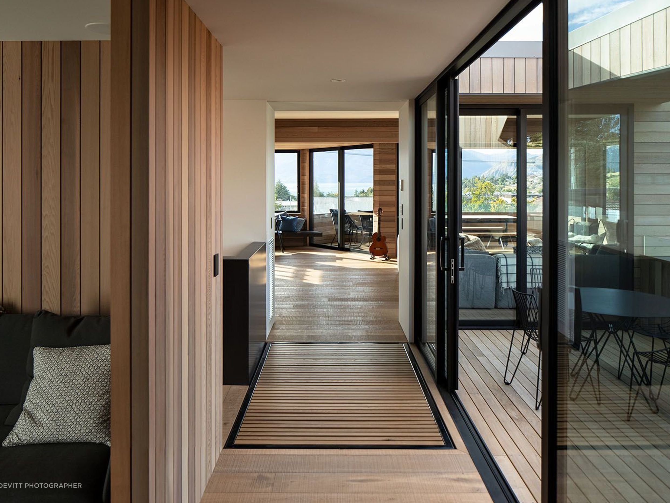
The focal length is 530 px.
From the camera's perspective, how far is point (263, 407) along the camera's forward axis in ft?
11.7

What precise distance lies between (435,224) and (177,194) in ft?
8.13

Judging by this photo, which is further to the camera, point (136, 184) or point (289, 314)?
point (289, 314)

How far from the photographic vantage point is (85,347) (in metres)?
2.30

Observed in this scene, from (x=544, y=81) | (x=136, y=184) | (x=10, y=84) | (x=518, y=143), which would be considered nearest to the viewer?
(x=136, y=184)

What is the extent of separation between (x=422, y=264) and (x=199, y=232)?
2818mm

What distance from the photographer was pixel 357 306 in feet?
21.9

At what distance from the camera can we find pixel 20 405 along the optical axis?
225cm

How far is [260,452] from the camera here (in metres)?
2.92

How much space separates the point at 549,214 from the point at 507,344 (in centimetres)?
344

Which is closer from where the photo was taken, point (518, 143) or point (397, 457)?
point (397, 457)

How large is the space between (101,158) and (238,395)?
193 centimetres

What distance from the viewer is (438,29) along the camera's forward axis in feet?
9.28

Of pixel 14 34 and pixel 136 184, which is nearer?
pixel 136 184

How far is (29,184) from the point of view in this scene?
260 cm

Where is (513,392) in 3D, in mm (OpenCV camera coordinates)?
(1286, 1009, 3867)

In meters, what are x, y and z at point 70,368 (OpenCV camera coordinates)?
(-1.10, 0.49, 2.20)

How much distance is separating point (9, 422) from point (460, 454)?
7.19ft

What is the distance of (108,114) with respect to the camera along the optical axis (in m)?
2.65

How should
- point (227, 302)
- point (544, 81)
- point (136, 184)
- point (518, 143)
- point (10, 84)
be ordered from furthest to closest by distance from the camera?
1. point (518, 143)
2. point (227, 302)
3. point (10, 84)
4. point (544, 81)
5. point (136, 184)

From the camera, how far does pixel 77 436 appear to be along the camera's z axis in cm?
211

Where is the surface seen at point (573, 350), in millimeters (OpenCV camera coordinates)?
(816, 337, 1843)

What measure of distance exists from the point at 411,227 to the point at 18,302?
343 cm
